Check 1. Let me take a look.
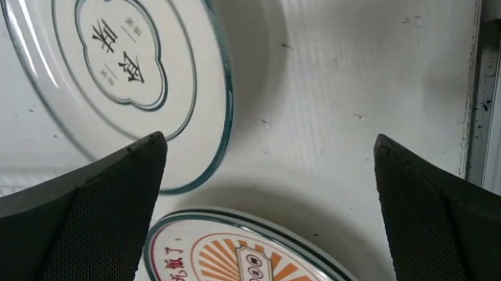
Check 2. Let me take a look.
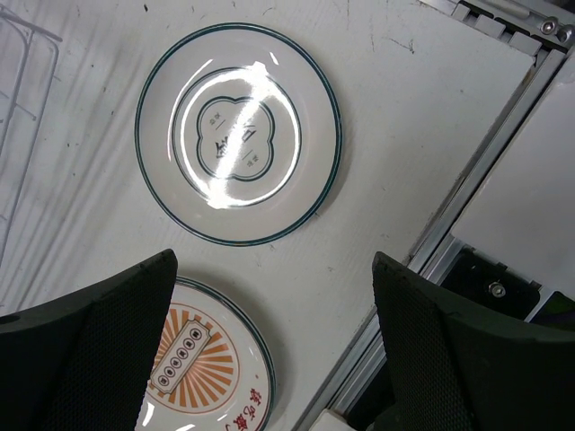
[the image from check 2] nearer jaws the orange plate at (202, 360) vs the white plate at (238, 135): the white plate
